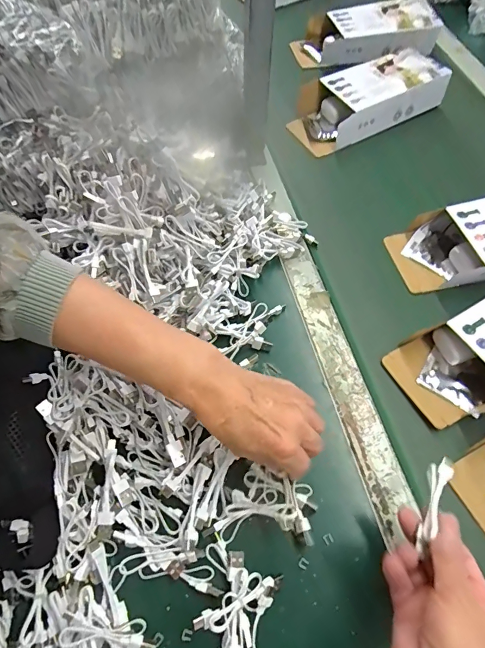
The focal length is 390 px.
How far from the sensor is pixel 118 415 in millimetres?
370

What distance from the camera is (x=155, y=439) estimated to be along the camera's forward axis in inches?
14.56

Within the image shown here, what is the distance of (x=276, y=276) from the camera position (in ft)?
1.596

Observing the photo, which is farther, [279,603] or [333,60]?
[333,60]

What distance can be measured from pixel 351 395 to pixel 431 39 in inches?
27.17

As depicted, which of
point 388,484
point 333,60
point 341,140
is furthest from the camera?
point 333,60

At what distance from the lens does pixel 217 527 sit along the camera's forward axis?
1.141ft

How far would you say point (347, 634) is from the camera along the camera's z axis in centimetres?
31.7

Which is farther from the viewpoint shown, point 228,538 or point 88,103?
point 88,103

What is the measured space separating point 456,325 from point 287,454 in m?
0.243

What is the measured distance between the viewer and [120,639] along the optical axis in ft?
1.000

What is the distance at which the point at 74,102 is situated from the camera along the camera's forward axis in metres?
0.477

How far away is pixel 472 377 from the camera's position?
43.9cm

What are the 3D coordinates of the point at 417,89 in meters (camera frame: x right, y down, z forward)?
(0.270, -0.363, 0.599)

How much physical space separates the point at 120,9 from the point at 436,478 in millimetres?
620

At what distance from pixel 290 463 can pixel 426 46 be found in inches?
31.20

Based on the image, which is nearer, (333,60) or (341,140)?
(341,140)

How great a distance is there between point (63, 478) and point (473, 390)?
0.440 m

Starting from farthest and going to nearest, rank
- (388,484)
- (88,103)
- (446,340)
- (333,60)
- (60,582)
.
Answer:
(333,60) > (88,103) > (446,340) > (388,484) > (60,582)

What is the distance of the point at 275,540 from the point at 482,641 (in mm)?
165

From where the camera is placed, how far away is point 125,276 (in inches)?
15.88

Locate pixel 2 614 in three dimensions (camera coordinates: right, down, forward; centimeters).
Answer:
(-20.0, 24.2, 32.3)

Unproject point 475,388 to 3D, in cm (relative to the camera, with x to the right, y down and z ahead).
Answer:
(26.3, 7.3, 43.7)
